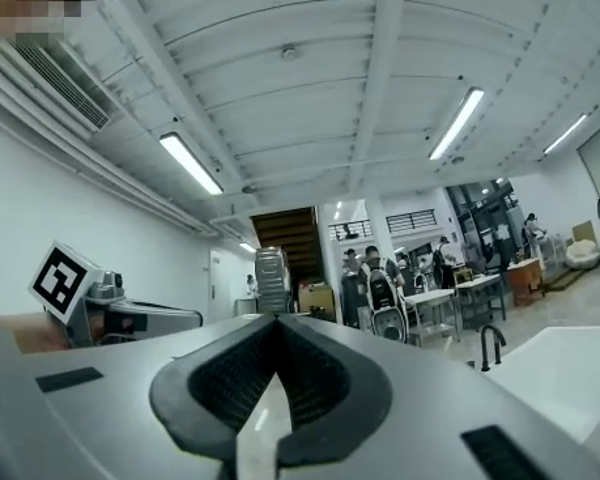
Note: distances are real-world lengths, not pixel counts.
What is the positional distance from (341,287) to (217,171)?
282.9cm

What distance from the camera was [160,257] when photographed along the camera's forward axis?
9.528ft

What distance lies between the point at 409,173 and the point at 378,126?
163.7 cm

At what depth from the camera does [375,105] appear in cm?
162.9

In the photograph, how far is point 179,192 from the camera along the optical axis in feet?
9.803

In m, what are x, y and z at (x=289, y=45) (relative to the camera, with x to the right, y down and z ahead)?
(-0.039, -1.503, 1.119)

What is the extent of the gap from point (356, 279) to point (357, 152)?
2067 millimetres

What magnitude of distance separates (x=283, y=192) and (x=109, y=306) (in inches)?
138.10

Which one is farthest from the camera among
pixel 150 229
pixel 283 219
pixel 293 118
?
pixel 283 219

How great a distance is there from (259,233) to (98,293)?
165.83 inches

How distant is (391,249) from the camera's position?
3.117 meters

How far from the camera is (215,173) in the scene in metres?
2.641

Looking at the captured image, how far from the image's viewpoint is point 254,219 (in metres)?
4.125

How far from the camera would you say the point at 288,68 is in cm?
133.0

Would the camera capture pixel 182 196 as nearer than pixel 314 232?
Yes

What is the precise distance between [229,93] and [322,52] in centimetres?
90.5

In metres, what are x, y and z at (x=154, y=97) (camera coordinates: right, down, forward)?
(-1.316, -1.297, 1.253)

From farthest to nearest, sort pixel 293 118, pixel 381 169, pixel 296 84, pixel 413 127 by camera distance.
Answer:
pixel 381 169
pixel 413 127
pixel 293 118
pixel 296 84

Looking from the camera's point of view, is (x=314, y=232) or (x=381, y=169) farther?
(x=314, y=232)

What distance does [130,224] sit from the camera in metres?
2.293

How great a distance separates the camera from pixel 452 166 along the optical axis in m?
3.245

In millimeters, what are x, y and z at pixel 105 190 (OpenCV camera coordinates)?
(-2565, -602, 1845)

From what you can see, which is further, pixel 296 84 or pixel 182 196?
pixel 182 196
